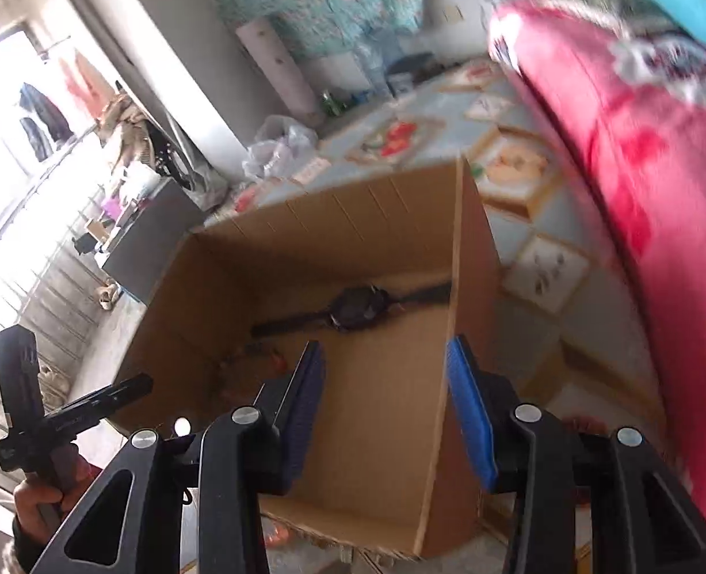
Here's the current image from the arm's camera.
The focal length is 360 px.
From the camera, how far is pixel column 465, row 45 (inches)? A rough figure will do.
64
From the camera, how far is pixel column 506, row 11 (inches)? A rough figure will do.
21
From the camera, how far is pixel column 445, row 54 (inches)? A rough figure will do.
67
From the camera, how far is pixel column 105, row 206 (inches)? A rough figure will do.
58
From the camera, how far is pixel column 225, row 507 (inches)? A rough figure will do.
2
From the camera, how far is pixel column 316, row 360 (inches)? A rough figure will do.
4
